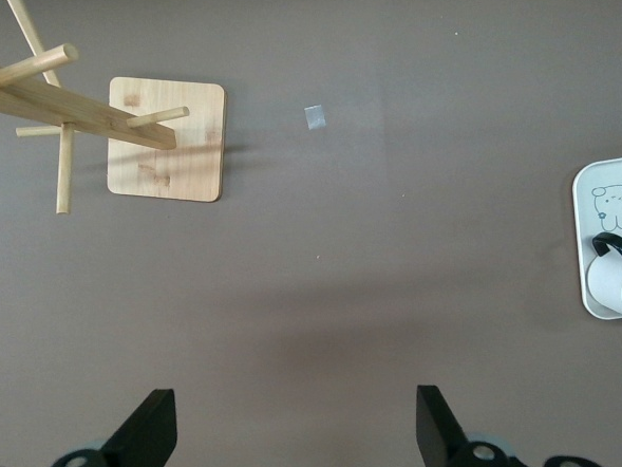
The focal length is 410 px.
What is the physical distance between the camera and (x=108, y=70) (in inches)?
22.75

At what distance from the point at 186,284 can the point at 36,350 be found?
0.258 meters

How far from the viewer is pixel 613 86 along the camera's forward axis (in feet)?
1.733

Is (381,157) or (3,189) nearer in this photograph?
(381,157)

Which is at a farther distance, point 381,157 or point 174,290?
point 174,290

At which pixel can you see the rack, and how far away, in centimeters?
(166,139), 54.3 centimeters

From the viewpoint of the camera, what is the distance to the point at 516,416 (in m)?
0.577

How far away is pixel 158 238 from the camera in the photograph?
0.594 metres

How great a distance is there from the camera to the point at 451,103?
546 mm

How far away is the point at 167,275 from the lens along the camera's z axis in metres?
0.598

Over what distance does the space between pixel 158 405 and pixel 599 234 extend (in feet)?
1.930

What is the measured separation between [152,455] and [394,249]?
473mm

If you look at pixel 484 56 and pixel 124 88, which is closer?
pixel 484 56

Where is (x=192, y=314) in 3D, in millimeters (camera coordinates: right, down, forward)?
(-172, 118, 601)

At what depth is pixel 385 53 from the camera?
54.7cm

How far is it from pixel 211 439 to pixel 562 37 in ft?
2.464

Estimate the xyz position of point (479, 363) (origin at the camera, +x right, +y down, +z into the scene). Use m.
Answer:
(0.243, 0.188, 0.575)

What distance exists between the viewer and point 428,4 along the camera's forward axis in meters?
0.537
